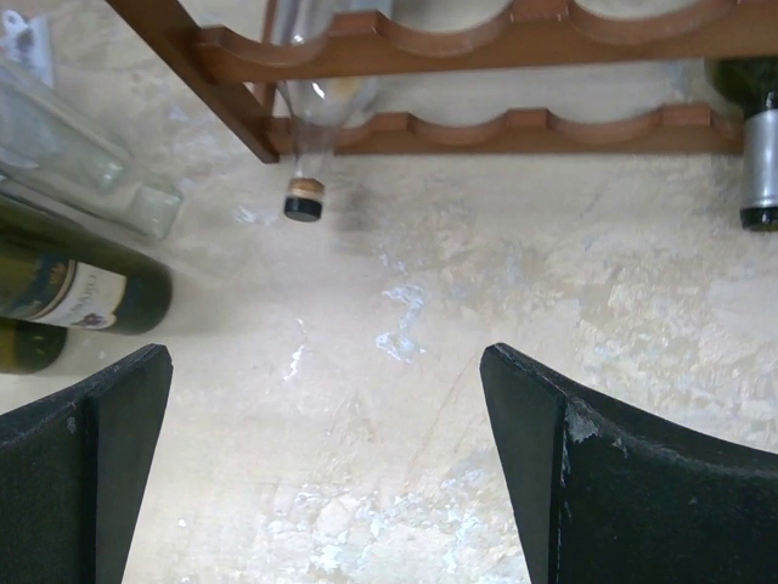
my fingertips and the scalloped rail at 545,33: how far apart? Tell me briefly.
8.6 inches away.
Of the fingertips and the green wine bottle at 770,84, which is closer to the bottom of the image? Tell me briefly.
The fingertips are closer to the bottom edge than the green wine bottle at 770,84.
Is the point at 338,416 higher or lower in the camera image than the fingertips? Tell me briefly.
In the camera image, the point at 338,416 appears lower than the fingertips.
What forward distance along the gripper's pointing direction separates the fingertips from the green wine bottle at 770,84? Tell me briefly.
Still 8.5 inches.
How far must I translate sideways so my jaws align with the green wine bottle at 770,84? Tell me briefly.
I'd say 10.5 inches to the right.
